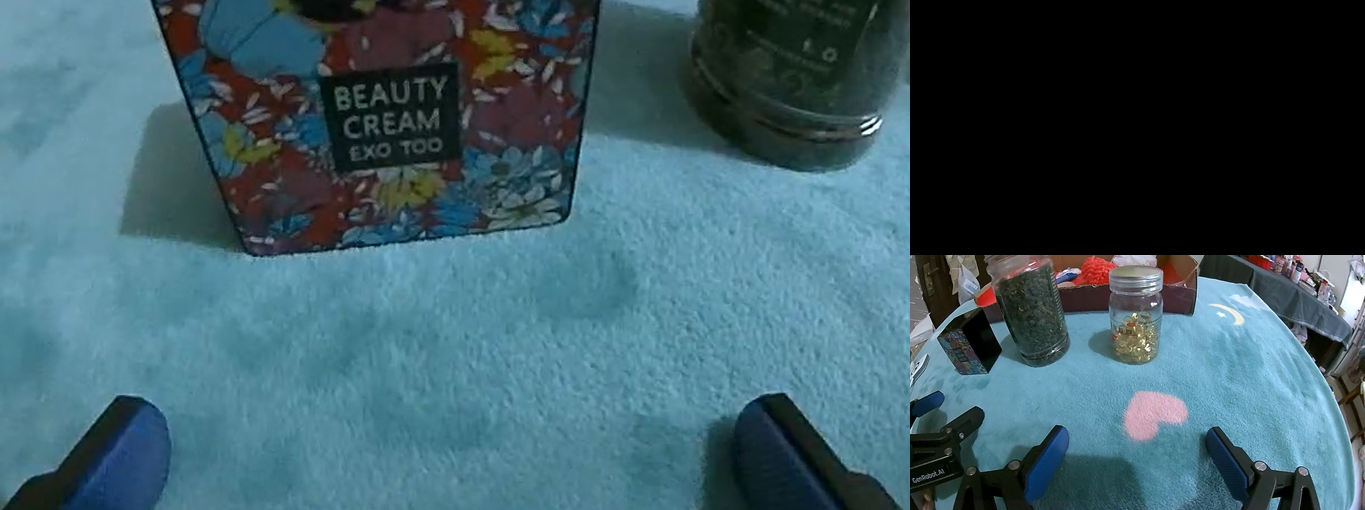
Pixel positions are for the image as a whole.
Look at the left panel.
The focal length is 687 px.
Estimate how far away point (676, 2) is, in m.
0.20
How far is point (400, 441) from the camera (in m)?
0.11
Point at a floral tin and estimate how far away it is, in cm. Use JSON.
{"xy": [382, 58], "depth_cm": 10.6}
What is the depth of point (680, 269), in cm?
13.3
